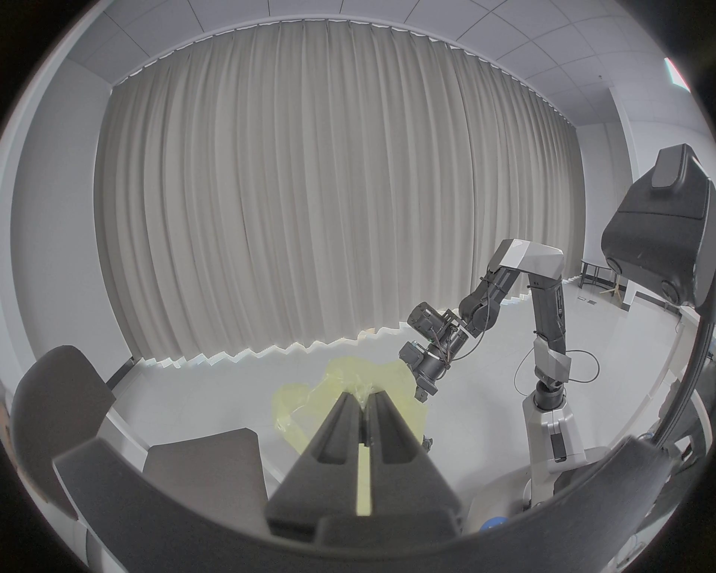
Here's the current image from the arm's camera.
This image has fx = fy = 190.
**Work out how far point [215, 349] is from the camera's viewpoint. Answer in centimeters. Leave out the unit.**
136.2

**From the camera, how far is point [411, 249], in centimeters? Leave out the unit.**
145.2

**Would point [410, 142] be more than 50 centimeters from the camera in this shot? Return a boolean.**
True

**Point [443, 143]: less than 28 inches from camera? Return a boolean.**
False

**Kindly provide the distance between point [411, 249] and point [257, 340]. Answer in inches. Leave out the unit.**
55.8

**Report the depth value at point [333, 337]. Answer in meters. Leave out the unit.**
1.539

